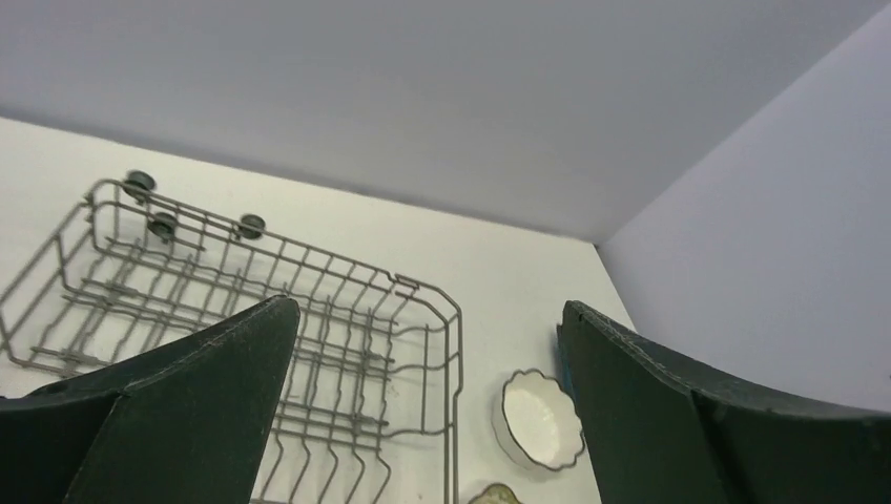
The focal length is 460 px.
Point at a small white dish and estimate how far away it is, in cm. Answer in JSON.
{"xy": [536, 424], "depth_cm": 65.7}
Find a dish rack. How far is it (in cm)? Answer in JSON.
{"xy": [146, 267], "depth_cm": 52.0}
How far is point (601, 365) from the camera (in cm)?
11.1
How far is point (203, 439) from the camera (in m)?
0.094
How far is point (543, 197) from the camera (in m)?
0.903
